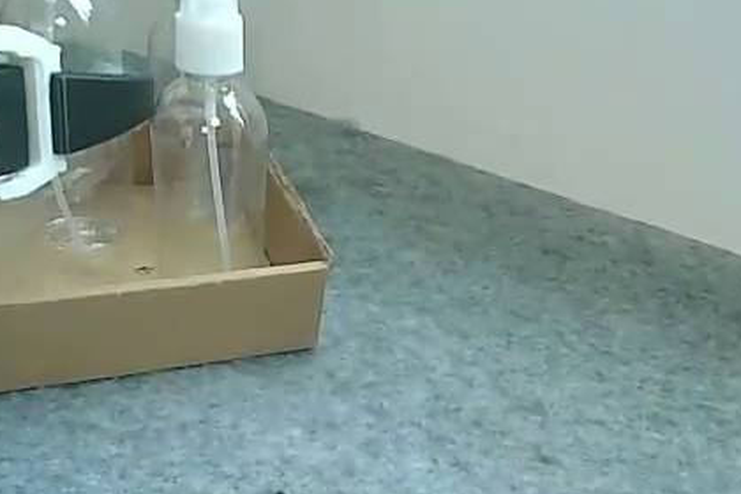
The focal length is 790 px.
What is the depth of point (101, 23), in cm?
28.7
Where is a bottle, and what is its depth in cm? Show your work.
Location: (210, 122)
Edge pixels: (157, 105), (260, 105)
Apparent size = 260 - 157 = 103 px
True size ~ 3.5 cm
Distance from the camera = focal length * true size / apparent size = 790 * 3.5 / 103 = 26.8 cm
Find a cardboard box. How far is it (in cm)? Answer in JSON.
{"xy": [57, 316], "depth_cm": 26.7}
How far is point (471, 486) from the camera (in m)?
0.275
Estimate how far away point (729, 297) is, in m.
0.388
